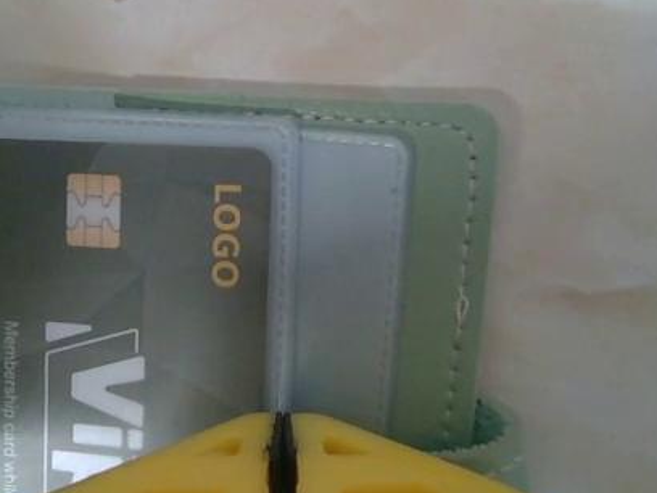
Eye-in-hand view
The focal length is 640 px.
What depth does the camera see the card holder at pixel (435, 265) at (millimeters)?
90 millimeters
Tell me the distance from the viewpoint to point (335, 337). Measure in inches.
3.6 inches
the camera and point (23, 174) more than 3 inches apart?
yes
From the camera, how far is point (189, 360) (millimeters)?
95 millimeters
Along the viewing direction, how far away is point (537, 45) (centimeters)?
8.6 centimeters
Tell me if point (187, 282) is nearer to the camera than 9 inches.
yes
